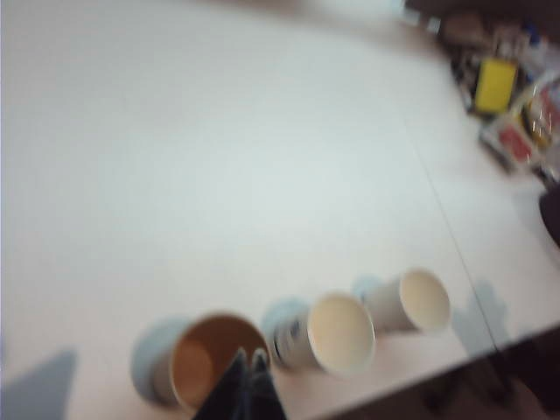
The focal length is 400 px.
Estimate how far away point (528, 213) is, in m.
0.797
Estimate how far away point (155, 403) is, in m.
0.326
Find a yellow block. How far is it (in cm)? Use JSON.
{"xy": [496, 74], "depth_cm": 82.6}
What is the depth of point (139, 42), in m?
0.477
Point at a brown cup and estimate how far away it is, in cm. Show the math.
Pixel: (193, 367)
Edges: (158, 395), (251, 323)
Size in pixels = sqrt((251 - 158)^2 + (395 - 323)^2) = 118 px
True size: about 9.5 cm
Depth = focal length * true size / size in pixels = 400 * 9.5 / 118 = 32.2 cm
